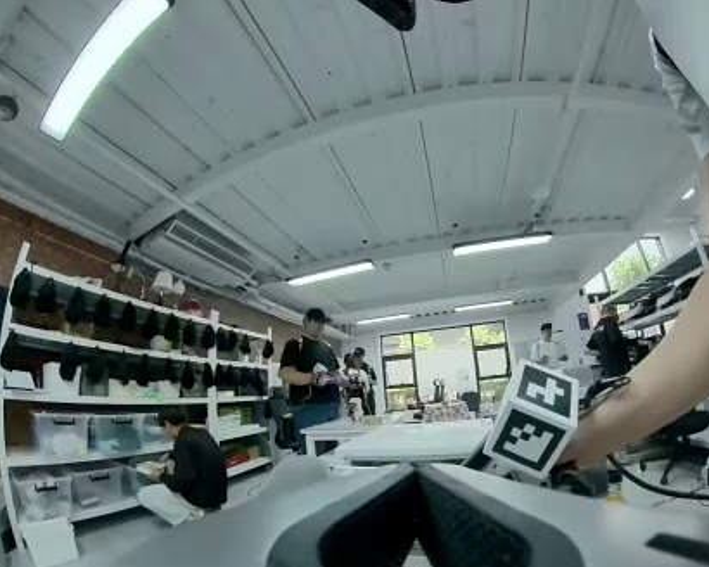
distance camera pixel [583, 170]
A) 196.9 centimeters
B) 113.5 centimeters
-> A) 196.9 centimeters
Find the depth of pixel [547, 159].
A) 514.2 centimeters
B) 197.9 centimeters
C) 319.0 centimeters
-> B) 197.9 centimeters
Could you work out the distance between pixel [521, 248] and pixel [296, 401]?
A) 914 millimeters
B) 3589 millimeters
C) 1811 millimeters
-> B) 3589 millimeters
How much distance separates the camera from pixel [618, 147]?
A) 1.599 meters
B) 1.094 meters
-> A) 1.599 meters
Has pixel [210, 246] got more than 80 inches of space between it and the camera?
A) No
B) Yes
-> B) Yes
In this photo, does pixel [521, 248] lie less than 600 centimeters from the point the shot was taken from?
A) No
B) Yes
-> B) Yes
